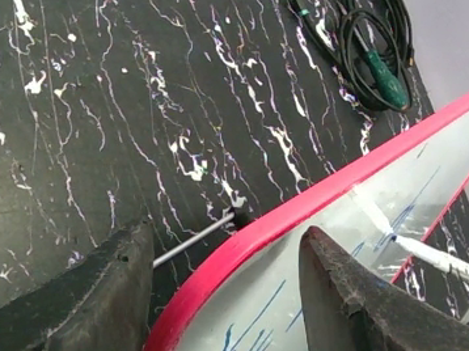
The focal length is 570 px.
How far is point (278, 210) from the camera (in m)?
0.145
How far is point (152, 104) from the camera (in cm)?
46.6
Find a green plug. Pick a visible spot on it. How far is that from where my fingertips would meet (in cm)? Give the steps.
Where the fingertips would meet: pixel (223, 230), depth ≈ 14.9 cm
Green plug: pixel (387, 81), depth ≈ 72.9 cm
Forward = object depth − fingertip depth = 72.9 − 14.9 = 58.0 cm
Right of the fingertips ≈ 20.2 cm
Down from the fingertips ≈ -12.2 cm
Total distance = √(forward² + right² + down²) = √(58.0² + 20.2² + (-12.2)²) = 62.6 cm
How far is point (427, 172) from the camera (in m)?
0.247
